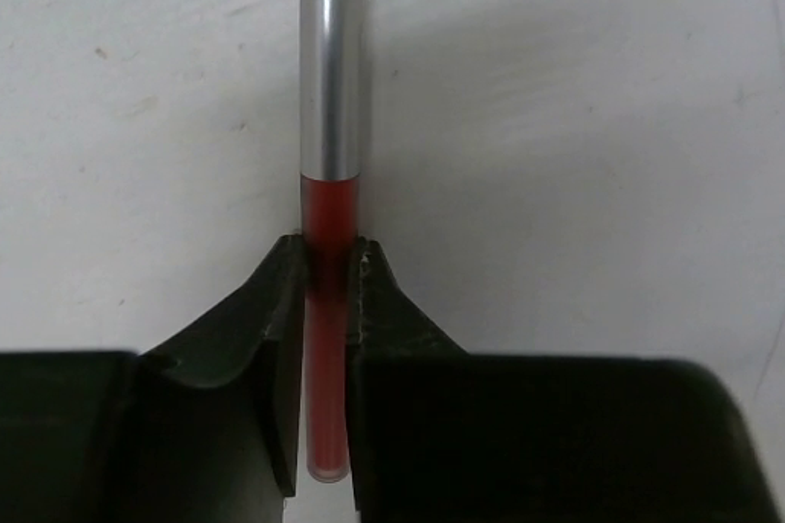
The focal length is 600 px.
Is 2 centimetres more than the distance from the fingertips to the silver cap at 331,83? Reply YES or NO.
NO
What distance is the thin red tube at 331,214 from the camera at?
Depth: 14.1 centimetres.
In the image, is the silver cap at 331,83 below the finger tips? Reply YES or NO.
NO.
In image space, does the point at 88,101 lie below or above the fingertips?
In the image, the point at 88,101 is above the fingertips.
